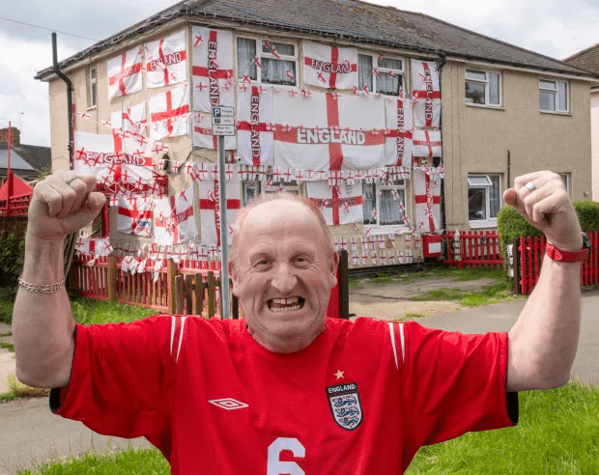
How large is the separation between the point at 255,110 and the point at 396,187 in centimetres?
460

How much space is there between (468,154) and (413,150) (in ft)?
7.43

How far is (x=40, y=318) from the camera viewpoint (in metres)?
1.74

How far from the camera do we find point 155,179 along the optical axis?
45.8 feet

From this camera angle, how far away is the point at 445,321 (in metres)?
9.23

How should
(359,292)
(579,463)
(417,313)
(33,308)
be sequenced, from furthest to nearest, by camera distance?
(359,292) → (417,313) → (579,463) → (33,308)

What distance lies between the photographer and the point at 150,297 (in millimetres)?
10750

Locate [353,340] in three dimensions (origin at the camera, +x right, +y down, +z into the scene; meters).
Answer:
(0.16, 0.31, 2.01)

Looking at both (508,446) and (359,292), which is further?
(359,292)

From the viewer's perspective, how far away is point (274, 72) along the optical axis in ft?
48.8

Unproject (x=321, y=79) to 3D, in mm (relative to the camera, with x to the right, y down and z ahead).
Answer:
(499, -3624, 15375)

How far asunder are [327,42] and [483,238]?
6397 millimetres

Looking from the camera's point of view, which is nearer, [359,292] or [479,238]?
[359,292]

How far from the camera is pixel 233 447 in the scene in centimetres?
185

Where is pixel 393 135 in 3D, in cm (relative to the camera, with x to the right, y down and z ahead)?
(234, -253, 1662)

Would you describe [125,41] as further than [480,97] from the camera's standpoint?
No

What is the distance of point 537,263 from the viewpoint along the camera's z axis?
37.8 feet

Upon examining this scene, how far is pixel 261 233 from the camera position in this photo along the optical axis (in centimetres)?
202

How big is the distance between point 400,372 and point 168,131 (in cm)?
1256

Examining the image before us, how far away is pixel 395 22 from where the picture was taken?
19625mm

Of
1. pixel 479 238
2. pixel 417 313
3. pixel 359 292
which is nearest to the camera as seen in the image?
pixel 417 313

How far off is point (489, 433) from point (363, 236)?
11.9m

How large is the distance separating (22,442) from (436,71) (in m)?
15.3
